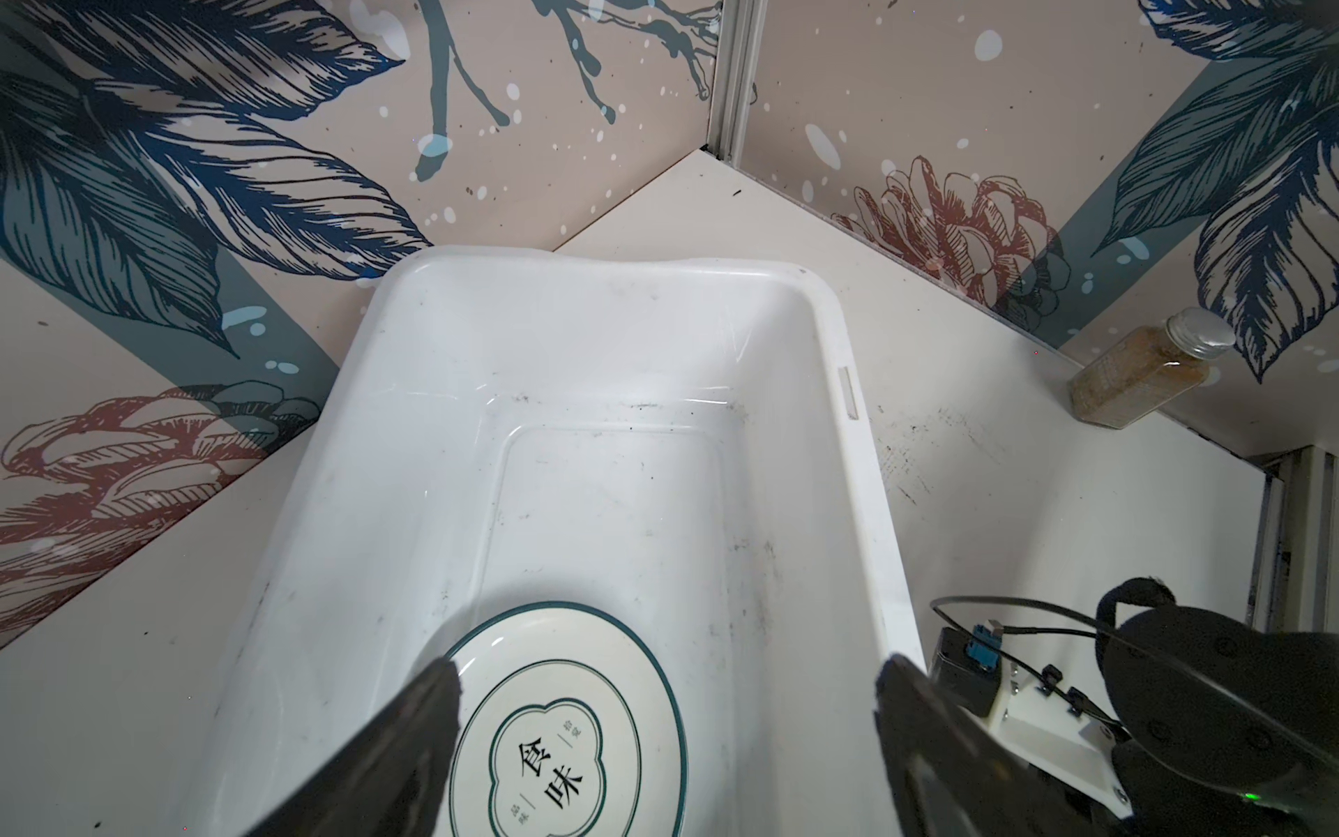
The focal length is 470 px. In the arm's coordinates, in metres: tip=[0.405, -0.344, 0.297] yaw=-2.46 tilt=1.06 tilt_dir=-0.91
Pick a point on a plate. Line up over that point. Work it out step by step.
Plate: at (569, 762)
Spot straight below the gripper: (648, 725)
Gap right in the picture ≈ -0.051 m
Gap up in the picture ≈ -0.018 m
Picture right, in the arm's axes = (cos(yaw), sin(yaw)) = (cos(-2.46), sin(-2.46)) = (-0.777, -0.630)
Picture up, in the arm's axes = (-sin(yaw), cos(yaw)) = (0.630, -0.777)
Move = gap right × picture right + gap up × picture up = -0.051 × (-0.777, -0.630) + (-0.018) × (0.630, -0.777) = (0.028, 0.046) m
Goal = tip + move = (0.405, -0.344) + (0.028, 0.046) = (0.433, -0.298) m
Length of the move = √(0.028² + 0.046²) = 0.054 m
Lined up before moving (within 0.02 m)? 0.054 ≥ 0.02, so no
